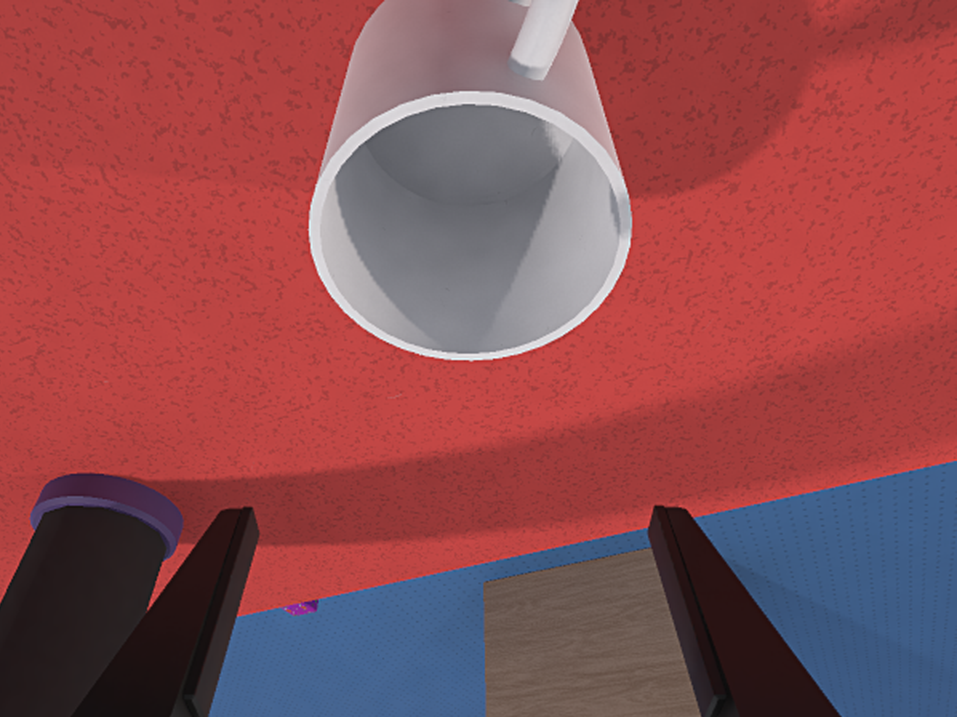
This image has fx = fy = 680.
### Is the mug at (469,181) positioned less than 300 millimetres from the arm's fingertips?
yes

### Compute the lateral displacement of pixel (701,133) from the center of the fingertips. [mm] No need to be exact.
right by 92

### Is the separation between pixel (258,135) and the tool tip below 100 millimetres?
no

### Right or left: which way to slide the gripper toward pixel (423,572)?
left

